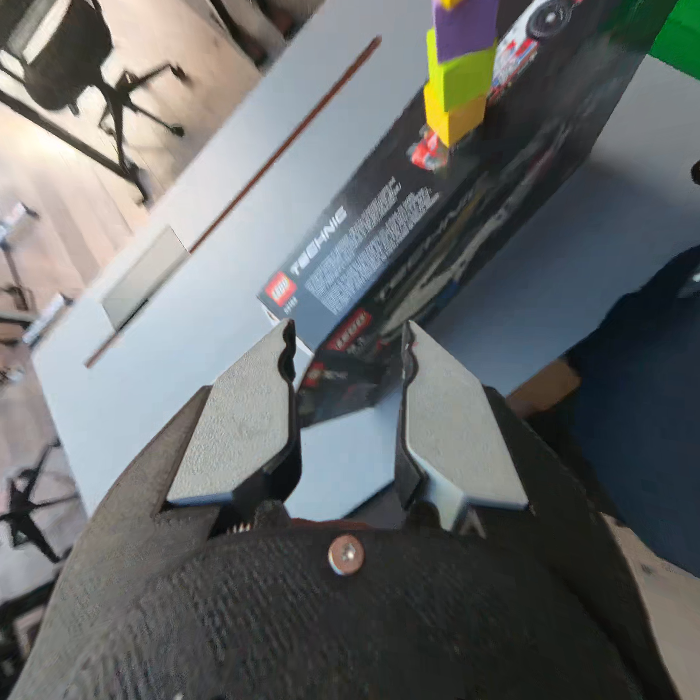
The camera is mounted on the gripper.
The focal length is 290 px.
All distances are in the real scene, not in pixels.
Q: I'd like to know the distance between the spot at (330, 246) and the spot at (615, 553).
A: around 202 mm
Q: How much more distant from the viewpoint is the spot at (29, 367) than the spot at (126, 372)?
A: around 1371 mm
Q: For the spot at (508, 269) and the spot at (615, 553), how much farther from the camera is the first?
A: around 355 mm
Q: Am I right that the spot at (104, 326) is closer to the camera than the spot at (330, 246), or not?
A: no
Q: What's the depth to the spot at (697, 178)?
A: around 349 mm
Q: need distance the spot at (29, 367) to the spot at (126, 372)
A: around 2189 mm
